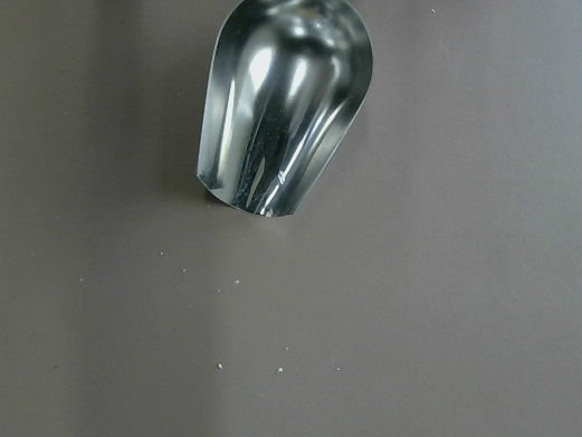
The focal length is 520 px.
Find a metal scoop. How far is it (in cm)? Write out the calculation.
Pixel: (292, 67)
Edge pixels: (219, 36), (371, 71)
Apparent size = √((371 - 219)² + (71 - 36)²) = 156 px
Physical size ≈ 9.4 cm
Distance = focal length × physical size / apparent size = 520 × 9.4 / 156 = 31.3 cm
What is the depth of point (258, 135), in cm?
32.7
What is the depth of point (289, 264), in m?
0.34
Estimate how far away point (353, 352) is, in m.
0.34
